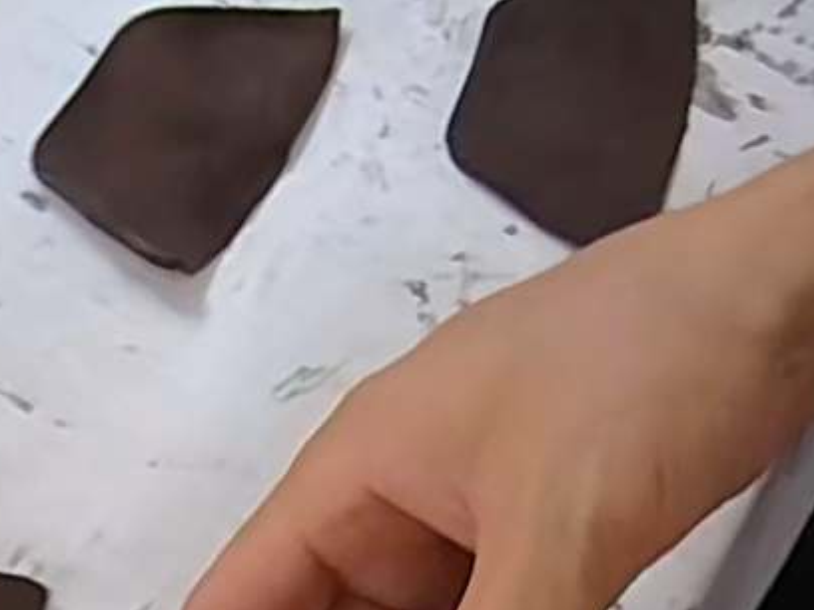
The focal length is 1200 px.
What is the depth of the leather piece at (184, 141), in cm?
38.0
